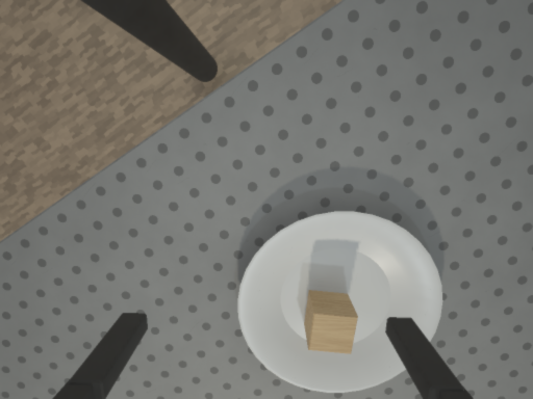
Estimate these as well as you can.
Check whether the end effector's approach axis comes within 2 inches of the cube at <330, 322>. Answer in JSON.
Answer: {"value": false}
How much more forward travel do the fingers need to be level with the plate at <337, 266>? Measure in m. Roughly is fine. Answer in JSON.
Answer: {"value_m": 0.18}
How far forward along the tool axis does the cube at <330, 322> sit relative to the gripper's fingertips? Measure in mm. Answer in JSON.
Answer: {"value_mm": 142}
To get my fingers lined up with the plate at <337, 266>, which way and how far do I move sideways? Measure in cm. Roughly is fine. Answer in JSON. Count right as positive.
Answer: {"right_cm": 7}
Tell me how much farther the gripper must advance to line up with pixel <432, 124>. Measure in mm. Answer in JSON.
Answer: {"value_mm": 187}
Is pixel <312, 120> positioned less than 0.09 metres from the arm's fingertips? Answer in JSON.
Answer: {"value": false}
